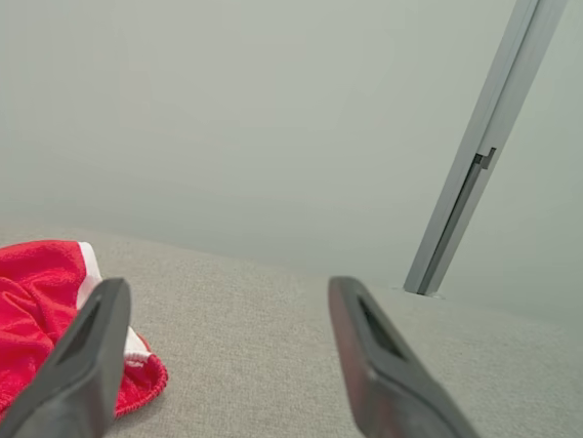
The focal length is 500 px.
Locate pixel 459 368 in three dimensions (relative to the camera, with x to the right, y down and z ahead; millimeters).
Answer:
(138, 125, 422)

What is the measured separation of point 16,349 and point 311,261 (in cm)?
60.7

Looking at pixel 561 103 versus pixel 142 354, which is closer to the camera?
pixel 142 354

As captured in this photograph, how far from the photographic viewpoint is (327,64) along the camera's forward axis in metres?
0.74

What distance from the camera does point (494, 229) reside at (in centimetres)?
85.9

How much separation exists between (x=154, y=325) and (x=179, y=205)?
17.48 inches

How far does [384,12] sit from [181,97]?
0.30m

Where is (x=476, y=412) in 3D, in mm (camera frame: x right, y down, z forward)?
(134, 142, 369)

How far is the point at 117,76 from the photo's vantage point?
72.1cm

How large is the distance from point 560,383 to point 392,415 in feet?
1.45

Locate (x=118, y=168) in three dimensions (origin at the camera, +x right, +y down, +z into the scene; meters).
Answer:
(-0.271, -0.078, 0.770)

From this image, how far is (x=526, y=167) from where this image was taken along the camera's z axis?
2.700 ft

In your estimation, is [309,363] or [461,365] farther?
[461,365]

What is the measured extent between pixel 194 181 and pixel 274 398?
1.673 feet

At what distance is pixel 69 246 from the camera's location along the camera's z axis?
0.33 meters

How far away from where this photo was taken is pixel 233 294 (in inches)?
17.69

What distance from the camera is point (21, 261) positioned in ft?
1.03

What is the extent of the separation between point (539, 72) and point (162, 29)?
54.3 centimetres

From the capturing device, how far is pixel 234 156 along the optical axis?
2.545 ft

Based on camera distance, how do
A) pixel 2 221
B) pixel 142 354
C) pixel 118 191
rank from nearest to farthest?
pixel 142 354, pixel 2 221, pixel 118 191

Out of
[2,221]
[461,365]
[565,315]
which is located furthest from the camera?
[565,315]

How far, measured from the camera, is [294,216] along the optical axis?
0.82 metres
